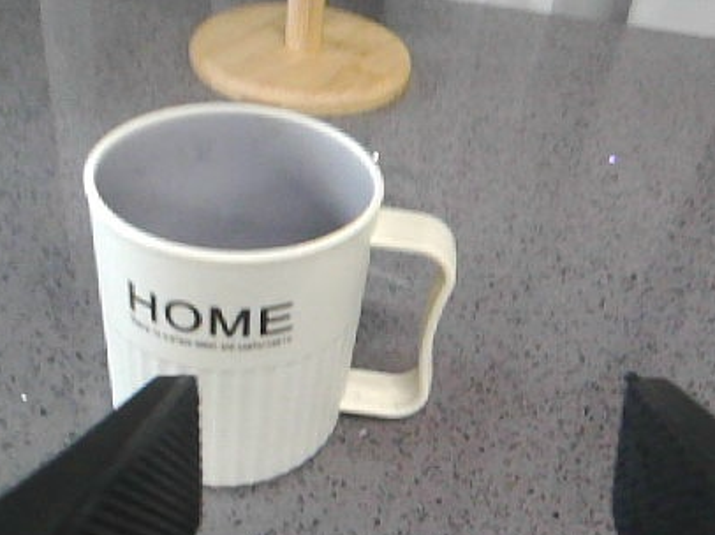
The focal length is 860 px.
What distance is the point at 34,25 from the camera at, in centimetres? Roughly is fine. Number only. 53
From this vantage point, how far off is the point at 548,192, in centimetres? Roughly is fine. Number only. 44
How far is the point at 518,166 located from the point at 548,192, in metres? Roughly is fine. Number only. 0.03
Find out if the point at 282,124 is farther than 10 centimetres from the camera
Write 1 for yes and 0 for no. 1
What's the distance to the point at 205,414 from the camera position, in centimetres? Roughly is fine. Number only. 26
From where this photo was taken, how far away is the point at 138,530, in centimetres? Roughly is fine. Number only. 9
